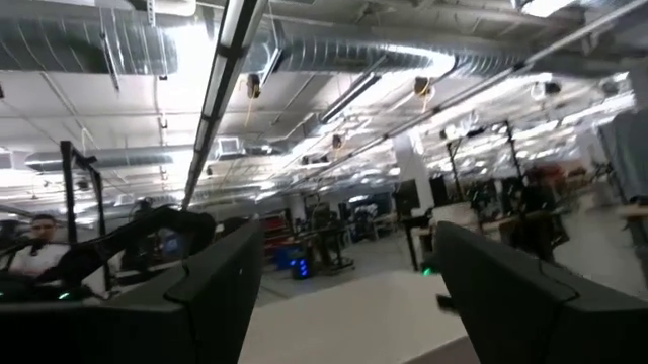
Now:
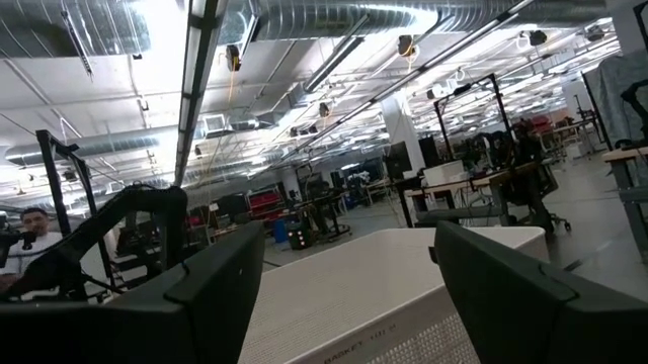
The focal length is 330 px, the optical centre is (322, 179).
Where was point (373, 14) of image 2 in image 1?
[391, 55]
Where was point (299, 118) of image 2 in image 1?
[311, 148]
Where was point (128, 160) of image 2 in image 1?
[140, 174]
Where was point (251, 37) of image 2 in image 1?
[273, 68]
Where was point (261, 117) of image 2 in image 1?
[275, 144]
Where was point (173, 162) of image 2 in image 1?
[184, 180]
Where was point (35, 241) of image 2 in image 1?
[42, 248]
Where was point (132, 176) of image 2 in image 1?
[141, 190]
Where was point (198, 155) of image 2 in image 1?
[209, 175]
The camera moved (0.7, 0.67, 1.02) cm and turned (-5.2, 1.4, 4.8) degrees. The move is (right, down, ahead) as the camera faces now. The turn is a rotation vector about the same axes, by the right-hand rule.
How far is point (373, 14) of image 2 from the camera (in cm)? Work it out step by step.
In image 1: (391, 55)
Lens distortion: small
With the camera's turn undone = (391, 55) rotated by (5.2, -1.4, -4.8) degrees = (373, 15)
Shift in y = 15 - 14 = 1 px, too small to triangulate
Estimated depth ≈ 309.2 cm
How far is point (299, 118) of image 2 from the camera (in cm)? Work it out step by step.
In image 1: (311, 148)
Lens distortion: small
With the camera's turn undone = (311, 148) rotated by (5.2, -1.4, -4.8) degrees = (299, 119)
Shift in y = 119 - 118 = 1 px, too small to triangulate
Estimated depth ≈ 566.6 cm
